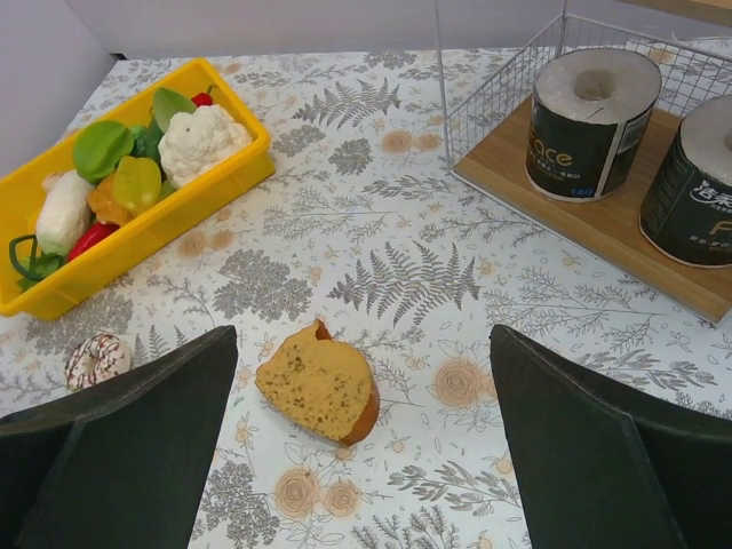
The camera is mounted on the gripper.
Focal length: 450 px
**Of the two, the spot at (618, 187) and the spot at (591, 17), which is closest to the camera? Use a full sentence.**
Of the spot at (618, 187) and the spot at (591, 17), the lower depth value goes to the spot at (618, 187).

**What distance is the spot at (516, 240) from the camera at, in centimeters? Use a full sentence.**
Measured from the camera, the spot at (516, 240) is 45.9 centimetres away.

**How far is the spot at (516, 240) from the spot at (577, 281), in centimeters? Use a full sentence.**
The segment joining the spot at (516, 240) and the spot at (577, 281) has a length of 7.2 centimetres.

